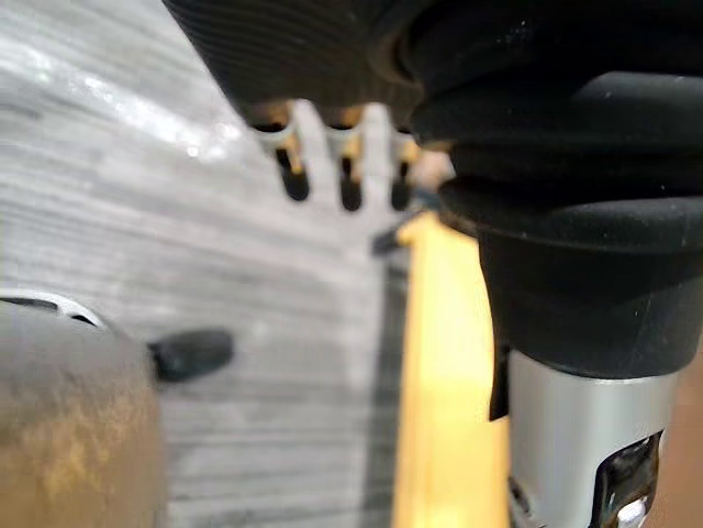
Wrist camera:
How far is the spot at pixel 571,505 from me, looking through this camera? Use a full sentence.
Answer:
The spot at pixel 571,505 sits 0.065 m from the camera.
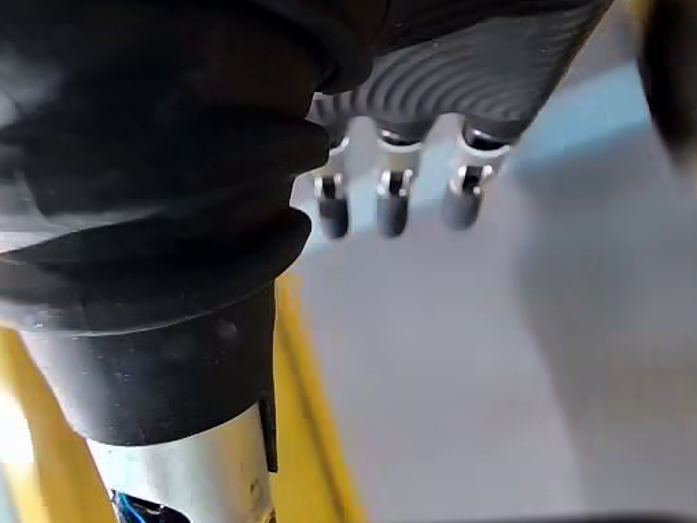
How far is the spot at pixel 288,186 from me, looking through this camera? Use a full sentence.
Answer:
The spot at pixel 288,186 sits 0.069 m from the camera.
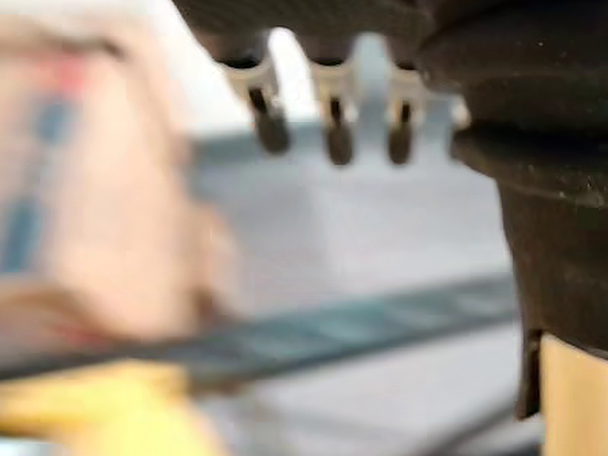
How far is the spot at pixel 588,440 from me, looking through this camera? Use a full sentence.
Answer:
The spot at pixel 588,440 sits 0.061 m from the camera.
